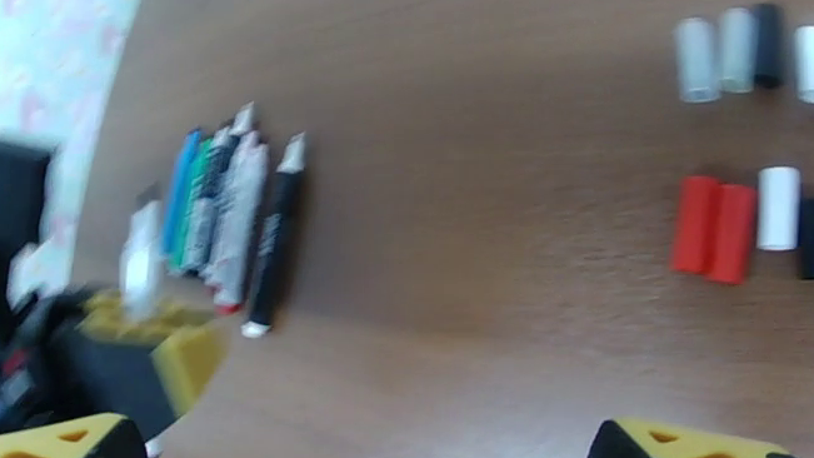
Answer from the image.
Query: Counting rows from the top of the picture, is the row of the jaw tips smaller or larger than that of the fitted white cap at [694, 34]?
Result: larger
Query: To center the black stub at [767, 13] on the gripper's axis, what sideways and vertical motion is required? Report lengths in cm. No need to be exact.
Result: 17 to the right, 7 up
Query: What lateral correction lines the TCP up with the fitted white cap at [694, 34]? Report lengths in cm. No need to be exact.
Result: 14 to the right
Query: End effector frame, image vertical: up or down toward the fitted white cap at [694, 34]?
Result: up
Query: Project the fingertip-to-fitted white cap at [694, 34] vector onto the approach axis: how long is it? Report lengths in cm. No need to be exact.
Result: 15
